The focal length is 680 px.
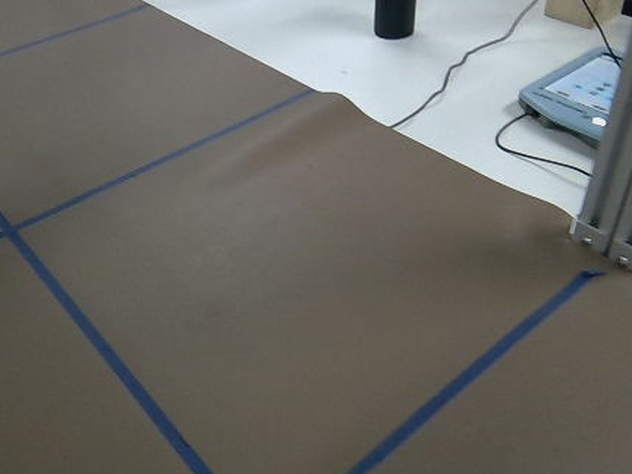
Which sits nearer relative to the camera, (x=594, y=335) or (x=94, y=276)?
(x=594, y=335)

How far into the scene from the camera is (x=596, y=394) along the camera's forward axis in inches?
19.51

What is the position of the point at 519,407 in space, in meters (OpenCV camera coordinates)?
(0.140, 0.117, 0.487)

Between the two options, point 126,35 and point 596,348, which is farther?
point 126,35

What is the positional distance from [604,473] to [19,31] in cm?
96.3

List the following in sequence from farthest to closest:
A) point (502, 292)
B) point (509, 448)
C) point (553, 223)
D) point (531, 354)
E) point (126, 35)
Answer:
point (126, 35)
point (553, 223)
point (502, 292)
point (531, 354)
point (509, 448)

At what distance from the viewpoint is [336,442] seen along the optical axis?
1.526ft

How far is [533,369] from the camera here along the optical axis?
51.2cm

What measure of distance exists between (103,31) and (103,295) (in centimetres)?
57.2

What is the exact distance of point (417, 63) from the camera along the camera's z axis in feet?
3.640

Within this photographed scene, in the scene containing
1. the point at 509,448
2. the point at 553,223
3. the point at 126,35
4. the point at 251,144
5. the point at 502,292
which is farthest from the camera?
the point at 126,35

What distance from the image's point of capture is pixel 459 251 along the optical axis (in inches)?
23.92

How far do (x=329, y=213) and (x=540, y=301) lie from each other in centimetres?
20.3

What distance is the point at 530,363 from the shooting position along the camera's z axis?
1.691 ft

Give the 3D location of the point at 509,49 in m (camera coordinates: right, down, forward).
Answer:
(0.320, -0.312, 1.143)

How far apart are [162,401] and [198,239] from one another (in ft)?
0.582

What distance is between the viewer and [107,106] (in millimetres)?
820

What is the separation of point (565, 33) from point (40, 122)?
0.877m

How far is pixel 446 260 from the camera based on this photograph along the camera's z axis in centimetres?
60.0

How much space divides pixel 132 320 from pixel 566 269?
0.364m

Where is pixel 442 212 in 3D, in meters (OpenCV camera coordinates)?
(0.118, -0.024, 0.651)

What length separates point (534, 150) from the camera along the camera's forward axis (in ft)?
3.001

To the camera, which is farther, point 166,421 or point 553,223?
point 553,223
